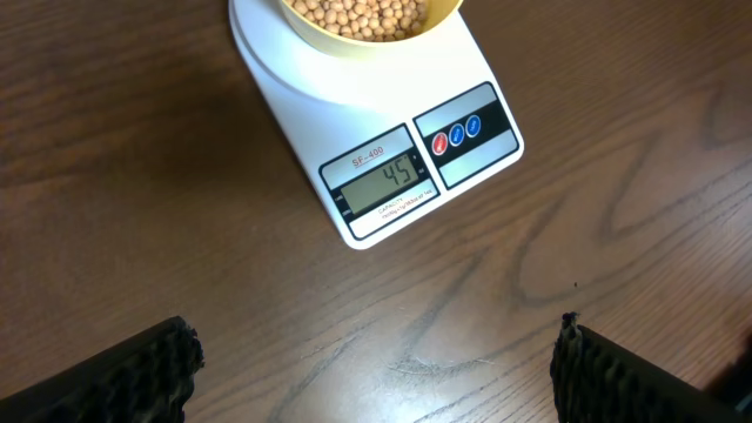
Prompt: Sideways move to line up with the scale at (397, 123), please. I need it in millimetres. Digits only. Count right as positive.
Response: +12

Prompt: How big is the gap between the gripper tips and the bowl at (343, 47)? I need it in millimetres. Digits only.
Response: 158

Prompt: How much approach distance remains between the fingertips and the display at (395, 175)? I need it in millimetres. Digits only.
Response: 169

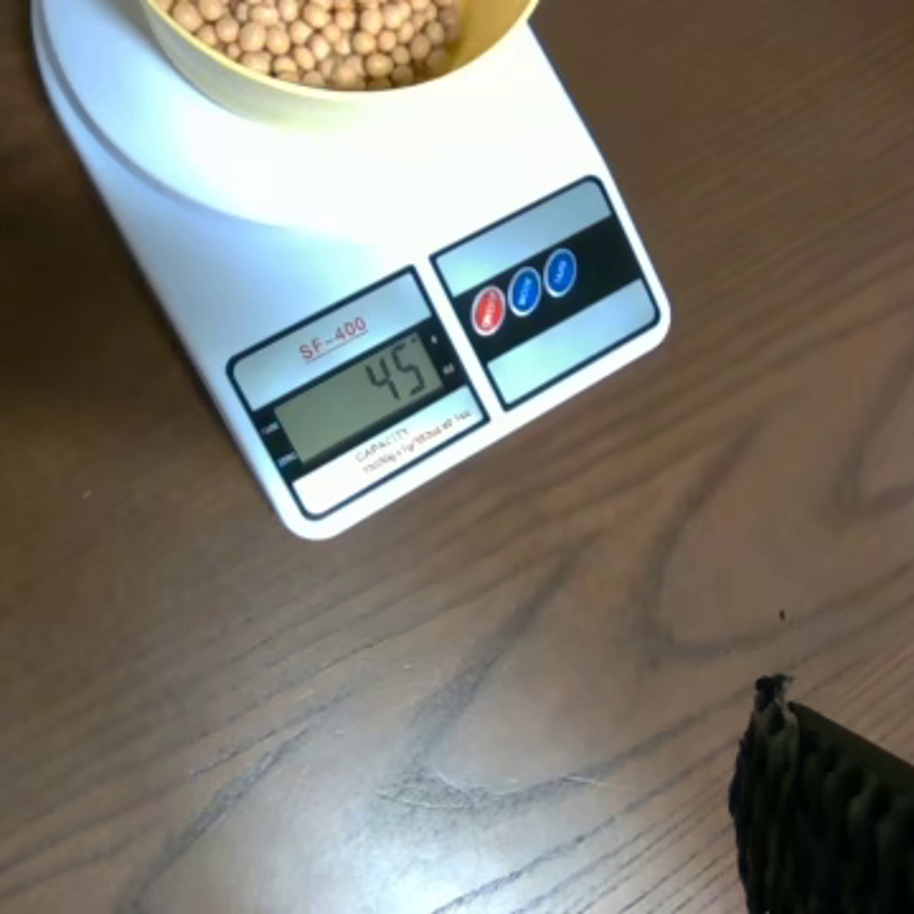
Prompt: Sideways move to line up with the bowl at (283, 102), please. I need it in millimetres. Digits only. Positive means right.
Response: -18

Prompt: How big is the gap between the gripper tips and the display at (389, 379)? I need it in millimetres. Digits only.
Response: 170

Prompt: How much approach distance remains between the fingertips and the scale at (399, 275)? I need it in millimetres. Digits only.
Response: 183

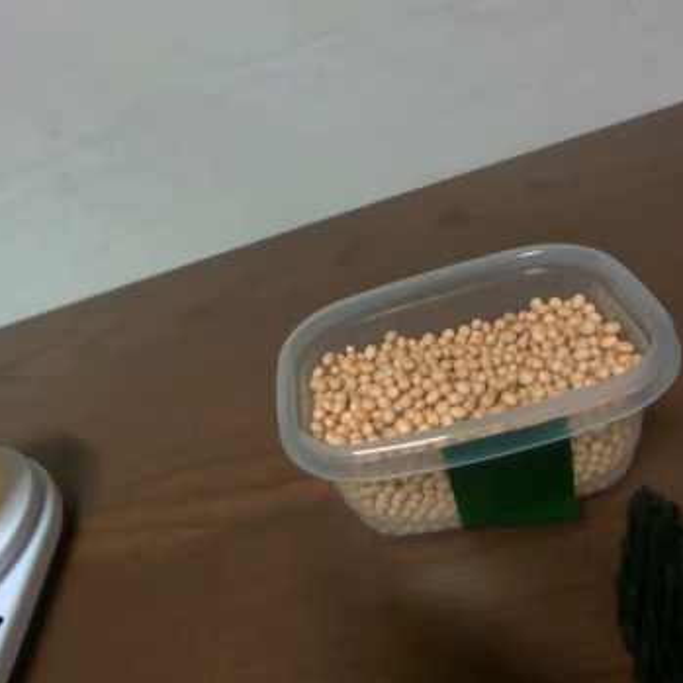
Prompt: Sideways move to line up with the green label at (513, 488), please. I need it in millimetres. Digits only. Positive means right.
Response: +87

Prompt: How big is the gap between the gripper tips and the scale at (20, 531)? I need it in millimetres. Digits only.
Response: 283

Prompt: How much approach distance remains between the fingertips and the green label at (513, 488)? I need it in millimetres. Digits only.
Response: 134

